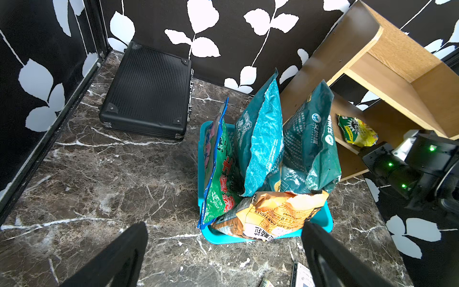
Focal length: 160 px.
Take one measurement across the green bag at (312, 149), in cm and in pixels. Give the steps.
True span: about 19.6 cm
Edges: (310, 192), (315, 88)
Span in the image = sqrt((315 - 310)^2 + (192 - 88)^2) = 104 px
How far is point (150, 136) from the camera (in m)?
0.441
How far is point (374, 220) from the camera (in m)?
0.625
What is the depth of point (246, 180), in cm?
22.6
